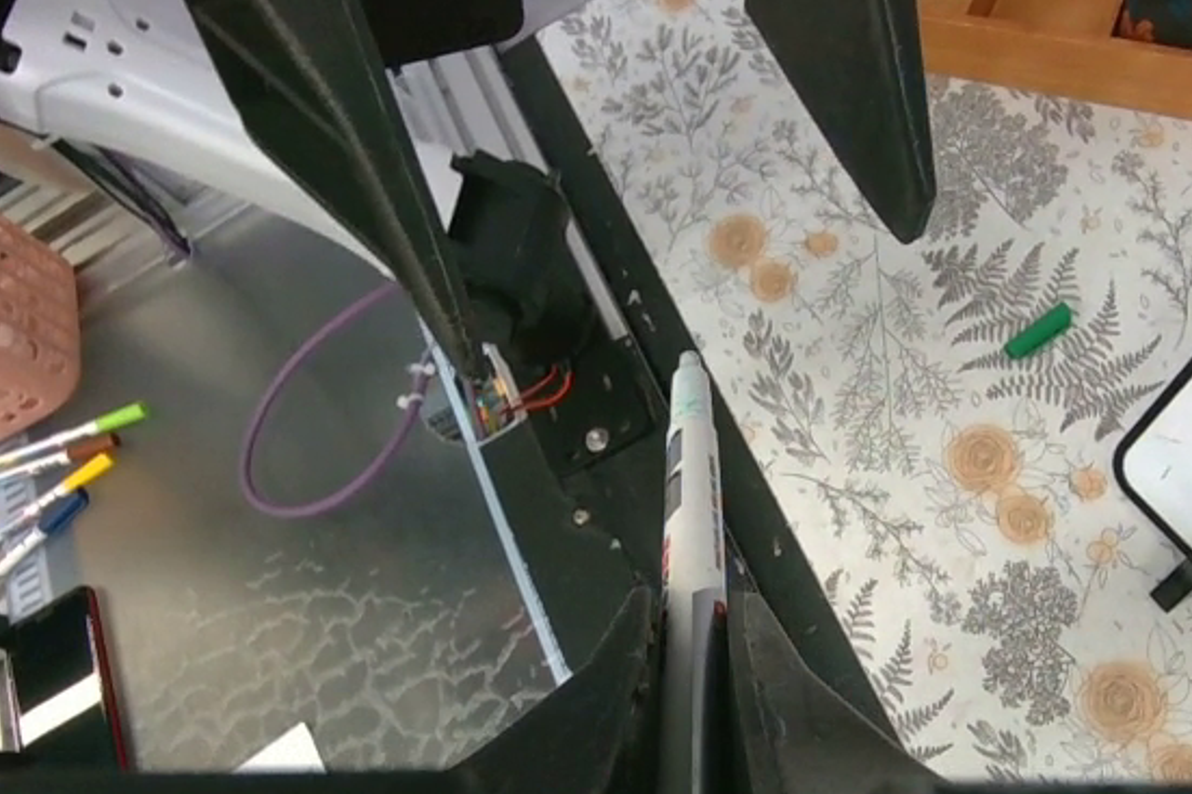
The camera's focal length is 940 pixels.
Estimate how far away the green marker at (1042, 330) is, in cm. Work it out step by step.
Actual span ≈ 4.3 cm
Edges: (1008, 356), (1069, 311)
Span in the image = √((1069 - 1008)² + (356 - 311)²) = 76 px
Distance from the camera = focal length × actual span / span in the image = 940 × 4.3 / 76 = 53.2 cm
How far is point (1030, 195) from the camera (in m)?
0.567
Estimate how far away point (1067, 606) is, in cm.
49.2
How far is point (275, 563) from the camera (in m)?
0.632
